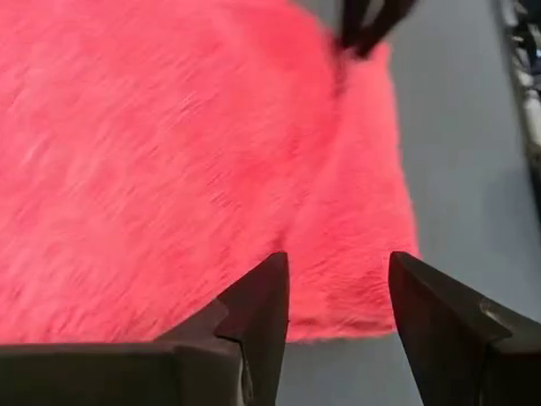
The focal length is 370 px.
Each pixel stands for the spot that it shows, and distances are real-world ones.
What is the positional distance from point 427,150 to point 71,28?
0.555 feet

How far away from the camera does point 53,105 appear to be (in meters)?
0.120

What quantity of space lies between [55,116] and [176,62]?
0.149 feet

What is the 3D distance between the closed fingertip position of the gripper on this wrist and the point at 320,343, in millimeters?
46

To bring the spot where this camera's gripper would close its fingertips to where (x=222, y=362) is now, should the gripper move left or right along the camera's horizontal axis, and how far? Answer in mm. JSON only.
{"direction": "left", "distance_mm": 27}

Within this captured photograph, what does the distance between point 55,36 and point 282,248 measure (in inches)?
4.06

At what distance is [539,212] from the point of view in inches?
8.98

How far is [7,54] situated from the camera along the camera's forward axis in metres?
0.119

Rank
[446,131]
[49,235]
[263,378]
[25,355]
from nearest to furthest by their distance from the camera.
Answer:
[25,355] < [263,378] < [49,235] < [446,131]

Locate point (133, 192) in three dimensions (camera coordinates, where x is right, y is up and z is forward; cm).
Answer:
(-4.4, 0.3, 12.2)

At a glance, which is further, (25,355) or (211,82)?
(211,82)

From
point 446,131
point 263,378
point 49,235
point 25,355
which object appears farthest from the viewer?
point 446,131

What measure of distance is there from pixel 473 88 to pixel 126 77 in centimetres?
21.2

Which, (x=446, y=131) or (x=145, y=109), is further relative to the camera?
(x=446, y=131)

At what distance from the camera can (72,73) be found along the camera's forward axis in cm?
12.6

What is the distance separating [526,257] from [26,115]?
257 millimetres

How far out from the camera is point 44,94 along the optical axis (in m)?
0.120

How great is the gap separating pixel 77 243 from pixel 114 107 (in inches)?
1.83

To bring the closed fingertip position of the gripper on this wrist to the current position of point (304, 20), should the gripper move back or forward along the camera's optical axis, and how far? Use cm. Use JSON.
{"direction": "forward", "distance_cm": 6.4}

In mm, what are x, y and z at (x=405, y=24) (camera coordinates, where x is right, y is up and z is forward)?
(82, 109, 215)

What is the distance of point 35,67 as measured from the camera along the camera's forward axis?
0.398 ft

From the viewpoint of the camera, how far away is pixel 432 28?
0.226 m

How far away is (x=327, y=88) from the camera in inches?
6.50

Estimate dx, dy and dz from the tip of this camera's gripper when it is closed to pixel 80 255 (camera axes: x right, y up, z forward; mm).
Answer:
(-76, 5, 4)

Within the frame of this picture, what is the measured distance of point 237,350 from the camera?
0.184 ft

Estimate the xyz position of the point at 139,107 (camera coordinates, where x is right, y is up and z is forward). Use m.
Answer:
(-0.045, 0.033, 0.131)
